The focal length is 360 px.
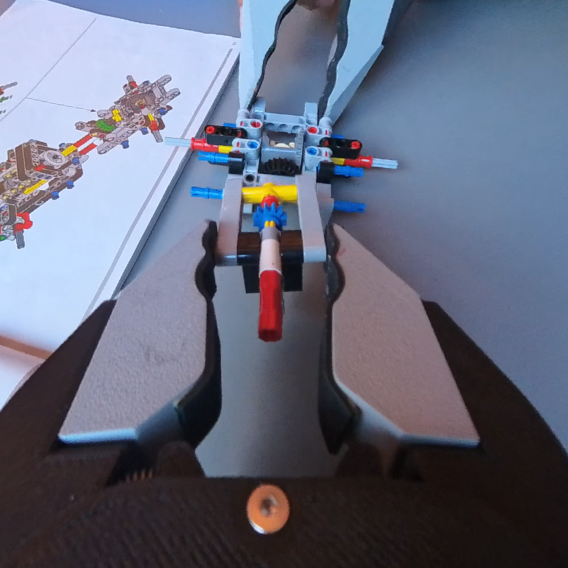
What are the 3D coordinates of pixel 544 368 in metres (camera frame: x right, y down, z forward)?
(0.120, 0.038, 0.173)

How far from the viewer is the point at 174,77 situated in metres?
0.242

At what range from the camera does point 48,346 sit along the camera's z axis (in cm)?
16.3

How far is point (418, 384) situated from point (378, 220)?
0.144 meters

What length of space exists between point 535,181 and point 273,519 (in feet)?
0.806

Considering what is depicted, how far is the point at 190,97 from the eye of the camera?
234 millimetres

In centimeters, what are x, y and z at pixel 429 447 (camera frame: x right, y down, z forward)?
(2.5, 2.8, 6.5)

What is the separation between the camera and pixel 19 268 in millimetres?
178

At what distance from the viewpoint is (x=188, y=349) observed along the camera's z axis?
3.13 inches

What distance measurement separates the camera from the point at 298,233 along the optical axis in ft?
0.433

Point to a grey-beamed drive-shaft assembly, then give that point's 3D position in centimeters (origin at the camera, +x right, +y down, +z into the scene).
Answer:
(268, 212), at (-0.7, -2.9, 13.9)

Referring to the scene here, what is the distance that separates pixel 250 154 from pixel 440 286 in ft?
0.399

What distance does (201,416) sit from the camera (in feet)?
0.242

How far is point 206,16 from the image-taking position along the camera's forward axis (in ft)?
0.914

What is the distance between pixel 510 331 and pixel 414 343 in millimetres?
126
